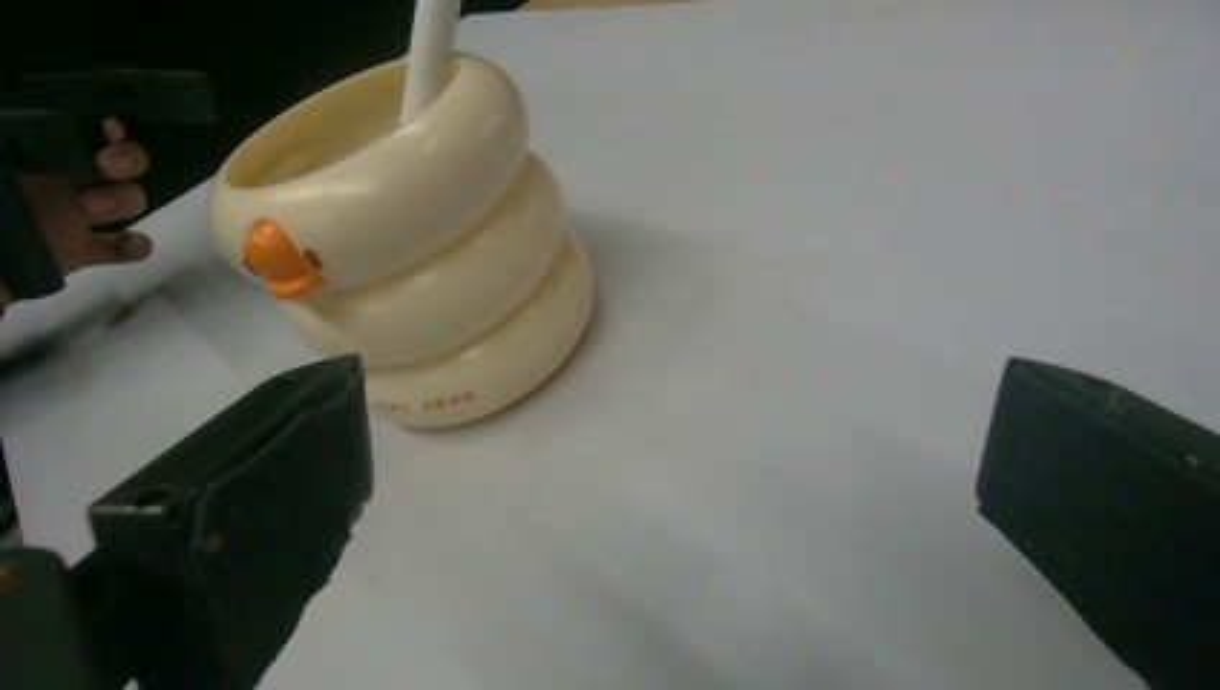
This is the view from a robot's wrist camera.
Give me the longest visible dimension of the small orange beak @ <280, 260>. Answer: 0.8 inches.
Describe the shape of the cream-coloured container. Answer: It is round and open-topped, like a stack of three thick, rounded rings.
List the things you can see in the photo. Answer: There is a cream holder with an orange beak, a white stick, a white surface, two dark gripper jaws, and some fingers by a dark object.
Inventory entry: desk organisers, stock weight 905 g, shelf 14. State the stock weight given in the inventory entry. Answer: The stock weight is 905 g.
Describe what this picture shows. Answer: A cream-coloured, ringed holder with an orange beak and a white stick in it stands on a white surface, seen between two dark gripper jaws, with part of a hand at the left.
